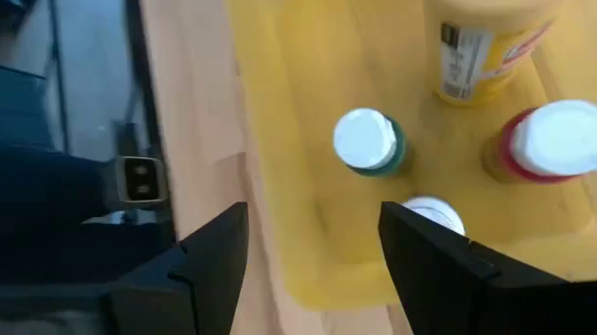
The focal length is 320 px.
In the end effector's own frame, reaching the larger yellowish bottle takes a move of 53 mm right, 63 mm up and 14 mm forward.
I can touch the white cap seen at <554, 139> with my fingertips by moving 87 mm right, 22 mm up and 15 mm forward.
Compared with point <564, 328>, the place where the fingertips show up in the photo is higher.
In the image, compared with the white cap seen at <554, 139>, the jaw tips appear lower.
